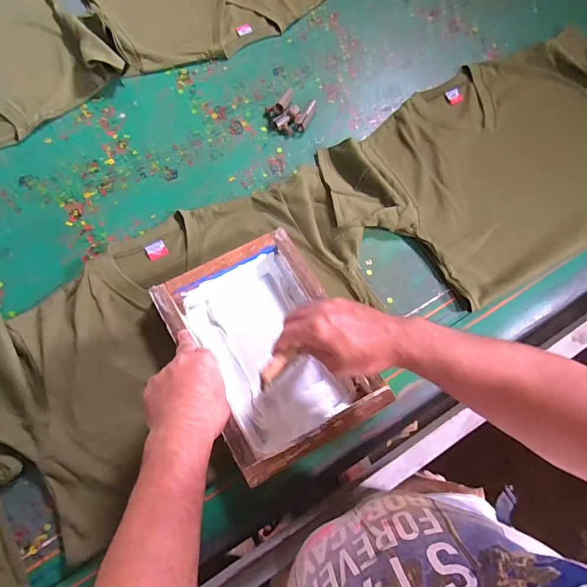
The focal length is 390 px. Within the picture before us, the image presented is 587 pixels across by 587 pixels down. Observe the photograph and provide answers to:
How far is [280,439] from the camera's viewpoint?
0.53 meters

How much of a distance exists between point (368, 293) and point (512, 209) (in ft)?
0.97

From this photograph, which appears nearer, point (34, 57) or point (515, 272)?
point (515, 272)

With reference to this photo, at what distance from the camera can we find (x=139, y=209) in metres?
0.66

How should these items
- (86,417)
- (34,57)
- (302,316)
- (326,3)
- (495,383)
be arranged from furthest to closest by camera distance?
(326,3)
(34,57)
(86,417)
(302,316)
(495,383)

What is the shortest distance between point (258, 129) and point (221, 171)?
11.1cm

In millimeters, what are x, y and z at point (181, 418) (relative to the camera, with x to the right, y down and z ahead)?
(-109, 121, 379)

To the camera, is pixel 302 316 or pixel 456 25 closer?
pixel 302 316

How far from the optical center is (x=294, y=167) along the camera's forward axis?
69.4cm

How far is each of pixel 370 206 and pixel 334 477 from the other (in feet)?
1.36

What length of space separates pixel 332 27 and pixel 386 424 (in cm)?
78.5

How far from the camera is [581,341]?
612 mm

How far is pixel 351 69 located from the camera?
0.77 meters

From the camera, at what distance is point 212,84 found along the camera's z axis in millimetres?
753

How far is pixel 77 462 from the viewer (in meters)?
0.51

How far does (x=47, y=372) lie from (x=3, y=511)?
0.18 m

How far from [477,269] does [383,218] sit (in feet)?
0.57

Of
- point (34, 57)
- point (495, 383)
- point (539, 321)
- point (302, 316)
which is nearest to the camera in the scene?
point (495, 383)

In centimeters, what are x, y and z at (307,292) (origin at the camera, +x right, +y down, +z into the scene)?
(2.1, -0.2, 57.5)

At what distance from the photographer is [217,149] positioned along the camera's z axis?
0.70 meters

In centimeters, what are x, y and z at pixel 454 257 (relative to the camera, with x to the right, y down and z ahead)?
(26.3, -6.0, 63.6)

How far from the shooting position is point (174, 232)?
2.113ft

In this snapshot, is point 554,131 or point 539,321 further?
point 554,131
